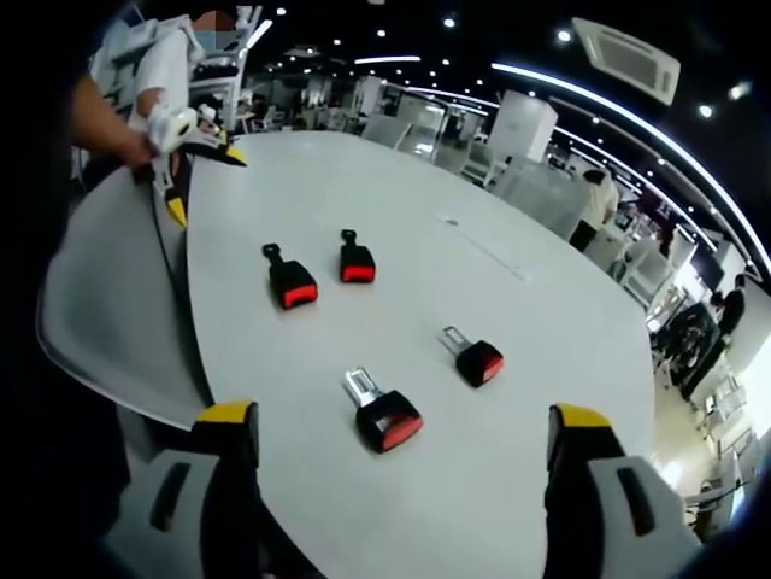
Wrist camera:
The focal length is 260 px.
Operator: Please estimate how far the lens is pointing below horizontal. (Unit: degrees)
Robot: 39
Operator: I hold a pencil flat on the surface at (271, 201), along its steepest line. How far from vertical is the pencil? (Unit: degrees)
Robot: 90
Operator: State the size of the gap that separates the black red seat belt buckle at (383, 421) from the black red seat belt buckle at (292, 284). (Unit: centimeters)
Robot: 11
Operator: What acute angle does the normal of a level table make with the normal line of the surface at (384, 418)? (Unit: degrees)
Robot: 4
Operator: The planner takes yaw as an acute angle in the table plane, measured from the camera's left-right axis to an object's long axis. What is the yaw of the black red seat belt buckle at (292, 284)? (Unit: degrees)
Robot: 49
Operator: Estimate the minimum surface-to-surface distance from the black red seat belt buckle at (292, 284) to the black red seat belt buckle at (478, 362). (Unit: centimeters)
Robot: 17
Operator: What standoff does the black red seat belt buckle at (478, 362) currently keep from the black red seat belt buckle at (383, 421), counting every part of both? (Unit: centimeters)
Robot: 9
